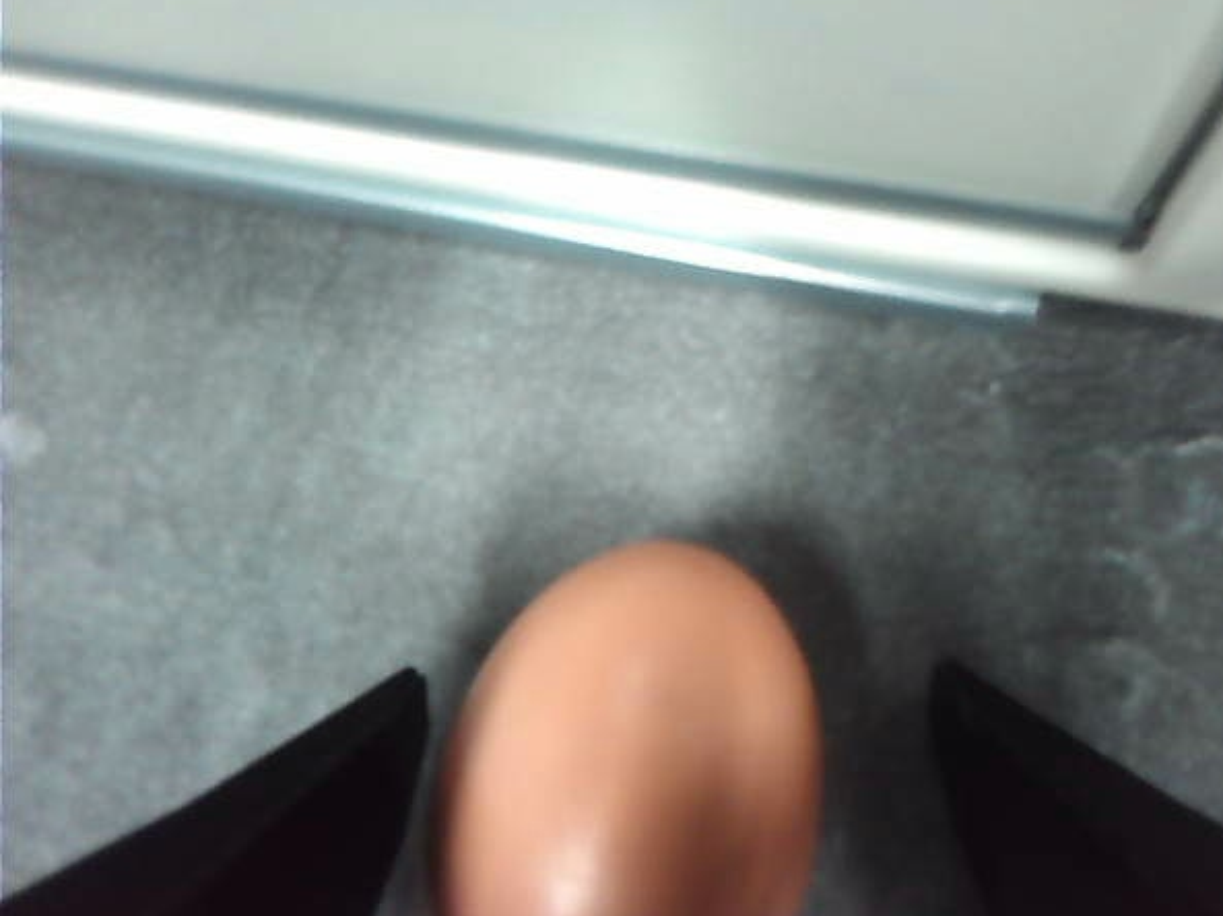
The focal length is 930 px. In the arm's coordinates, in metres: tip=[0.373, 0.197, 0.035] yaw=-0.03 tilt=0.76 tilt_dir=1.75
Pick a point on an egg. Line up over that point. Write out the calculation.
Egg: at (630, 754)
Going straight down, the gripper lands at: (683, 695)
Gap right in the image ≈ 0.000 m
Gap up in the image ≈ -0.010 m
Image right, in the arm's axes = (cos(yaw), sin(yaw)) = (cos(-0.03), sin(-0.03)) = (1.000, -0.030)
Image up, in the arm's axes = (-sin(yaw), cos(yaw)) = (0.030, 1.000)
Move = gap right · image right + gap up · image up = 0.000 · (1.000, -0.030) + (-0.010) · (0.030, 1.000) = (0.000, -0.010) m
Target = tip + move = (0.373, 0.197) + (0.000, -0.010) = (0.373, 0.187) m
Distance to move = √(0.000² + (-0.010)²) = 0.010 m
Lined up already (within 0.02 m)? 0.010 < 0.02, so yes
